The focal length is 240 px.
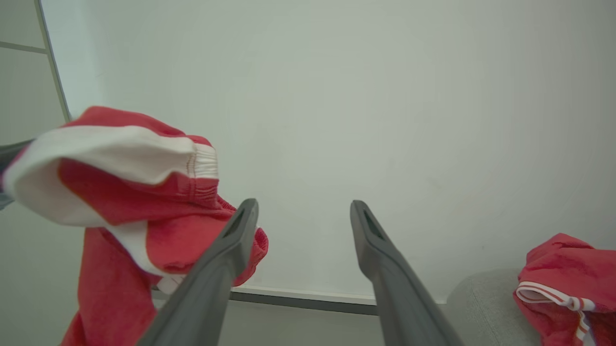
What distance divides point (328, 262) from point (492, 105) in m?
0.576

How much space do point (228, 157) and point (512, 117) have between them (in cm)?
71.6

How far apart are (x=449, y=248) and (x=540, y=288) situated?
0.389 meters

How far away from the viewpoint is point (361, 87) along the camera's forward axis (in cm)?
55.6

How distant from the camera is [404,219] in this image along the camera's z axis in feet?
2.048

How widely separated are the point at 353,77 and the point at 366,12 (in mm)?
136

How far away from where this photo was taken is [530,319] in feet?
0.884

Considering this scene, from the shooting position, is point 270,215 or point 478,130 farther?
point 270,215

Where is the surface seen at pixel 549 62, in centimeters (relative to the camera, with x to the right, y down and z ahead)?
(49.1, -26.4, 44.4)

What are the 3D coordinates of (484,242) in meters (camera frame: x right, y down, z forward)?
(0.452, 0.130, 0.587)

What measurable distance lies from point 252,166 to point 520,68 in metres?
0.672

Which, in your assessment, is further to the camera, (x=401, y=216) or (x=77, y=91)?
(x=77, y=91)

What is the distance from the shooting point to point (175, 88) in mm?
680

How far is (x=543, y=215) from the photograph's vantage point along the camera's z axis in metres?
0.531

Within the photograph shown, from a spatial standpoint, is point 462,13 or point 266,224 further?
point 266,224

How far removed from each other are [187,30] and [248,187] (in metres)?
0.456

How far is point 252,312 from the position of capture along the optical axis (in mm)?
815

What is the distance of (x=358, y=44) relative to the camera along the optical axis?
1.740 feet

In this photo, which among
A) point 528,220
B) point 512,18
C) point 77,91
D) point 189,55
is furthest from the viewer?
point 77,91

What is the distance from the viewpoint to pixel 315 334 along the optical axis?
2.298 feet

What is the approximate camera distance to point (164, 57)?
65.7 cm

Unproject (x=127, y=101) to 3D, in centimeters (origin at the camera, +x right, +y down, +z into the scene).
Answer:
(-57.9, -29.2, 73.5)

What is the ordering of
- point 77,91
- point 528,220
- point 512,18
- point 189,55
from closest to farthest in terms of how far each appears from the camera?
point 512,18 < point 528,220 < point 189,55 < point 77,91
